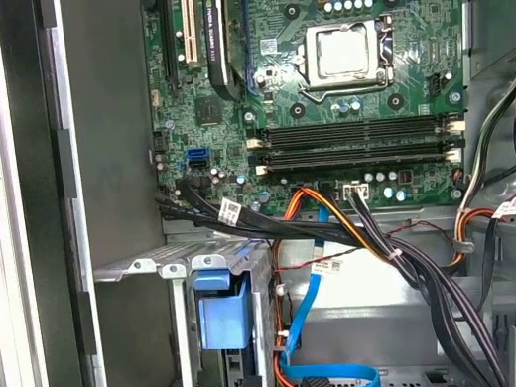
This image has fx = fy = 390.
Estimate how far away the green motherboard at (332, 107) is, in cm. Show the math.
Real size ≈ 24.6 cm
Opposite edges: (152, 107), (463, 107)
Size in the image = 463 − 152 = 311 px
Distance from the camera = focal length × real size / size in the image = 390 × 24.6 / 311 = 30.8 cm
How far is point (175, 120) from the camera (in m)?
0.325
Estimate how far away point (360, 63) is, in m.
0.297
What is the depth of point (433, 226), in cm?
31.5
